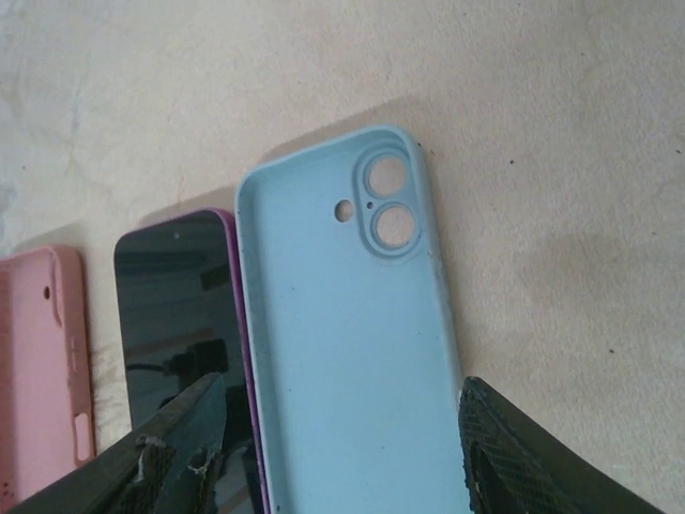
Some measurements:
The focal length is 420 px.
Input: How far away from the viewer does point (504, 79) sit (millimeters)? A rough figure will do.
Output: about 130 mm
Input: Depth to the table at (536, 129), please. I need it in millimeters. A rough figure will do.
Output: about 125 mm
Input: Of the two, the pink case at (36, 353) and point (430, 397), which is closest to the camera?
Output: point (430, 397)
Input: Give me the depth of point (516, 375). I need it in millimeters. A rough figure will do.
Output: about 126 mm
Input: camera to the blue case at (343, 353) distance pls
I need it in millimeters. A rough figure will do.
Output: about 151 mm
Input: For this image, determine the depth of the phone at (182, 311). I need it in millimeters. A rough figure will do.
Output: about 176 mm
